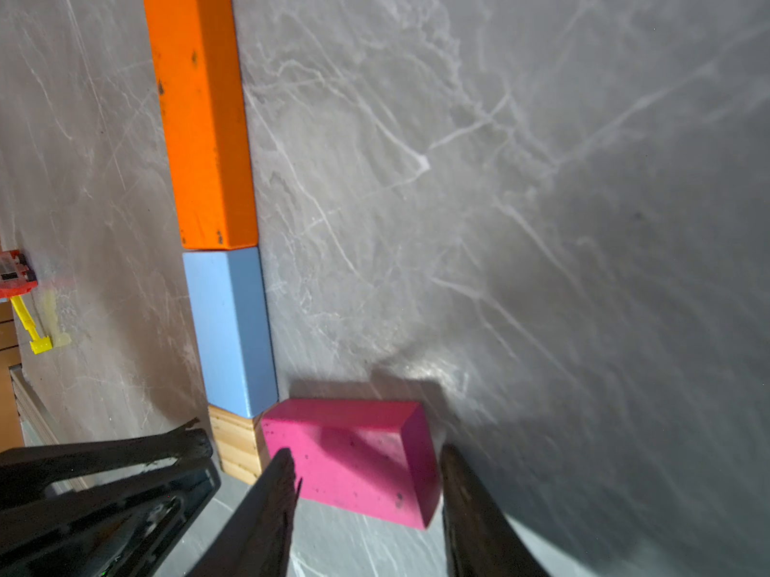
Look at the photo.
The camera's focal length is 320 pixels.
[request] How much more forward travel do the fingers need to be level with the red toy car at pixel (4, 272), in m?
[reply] Around 0.186 m forward.
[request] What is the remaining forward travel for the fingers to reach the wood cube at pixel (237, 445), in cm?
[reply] 2.7 cm more.
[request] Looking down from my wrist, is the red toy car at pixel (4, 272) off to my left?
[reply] Yes.
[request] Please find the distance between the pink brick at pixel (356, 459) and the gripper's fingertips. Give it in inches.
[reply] Looks like 0.2 in.
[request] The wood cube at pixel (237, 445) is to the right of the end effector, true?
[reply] No.
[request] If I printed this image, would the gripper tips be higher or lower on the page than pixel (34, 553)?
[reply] In the image, the gripper tips appear higher than pixel (34, 553).
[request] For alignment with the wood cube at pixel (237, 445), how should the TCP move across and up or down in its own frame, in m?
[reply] You'd move 0.054 m left and 0.026 m down.
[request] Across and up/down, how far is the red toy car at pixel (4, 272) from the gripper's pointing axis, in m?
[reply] It's 0.316 m left and 0.030 m down.
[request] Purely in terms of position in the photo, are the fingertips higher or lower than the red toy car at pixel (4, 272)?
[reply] The fingertips are lower in the photo.
